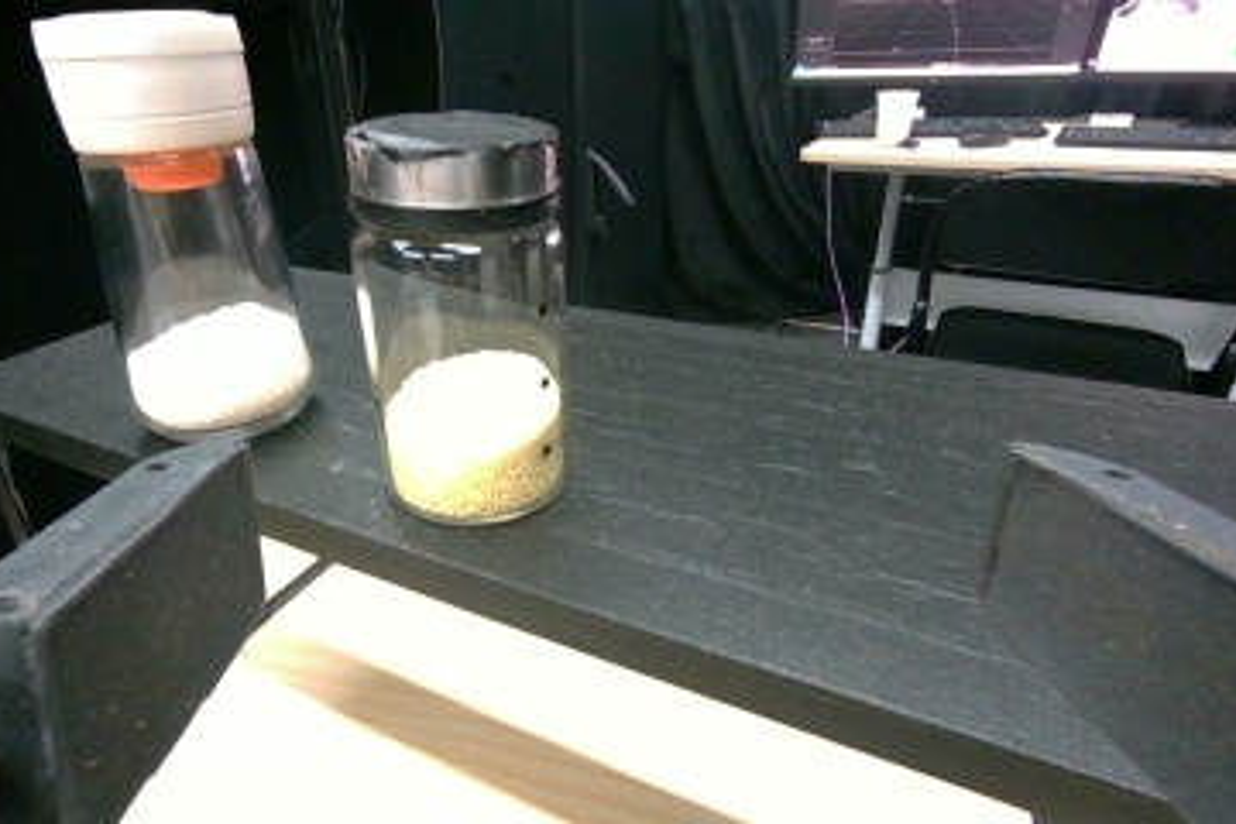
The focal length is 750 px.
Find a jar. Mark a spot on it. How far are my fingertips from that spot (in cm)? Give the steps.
Where the fingertips would meet: pixel (606, 454), depth ≈ 11.2 cm
Jar: pixel (451, 169), depth ≈ 17.1 cm
Ahead = object depth − fingertip depth = 17.1 − 11.2 = 5.9 cm
Right of the fingertips ≈ -3.1 cm
Down from the fingertips ≈ -6.2 cm
Distance = √(ahead² + right² + down²) = √(5.9² + (-3.1)² + (-6.2)²) = 9.1 cm
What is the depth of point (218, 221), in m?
0.24
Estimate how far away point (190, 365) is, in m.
0.25
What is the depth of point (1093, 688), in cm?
7.6
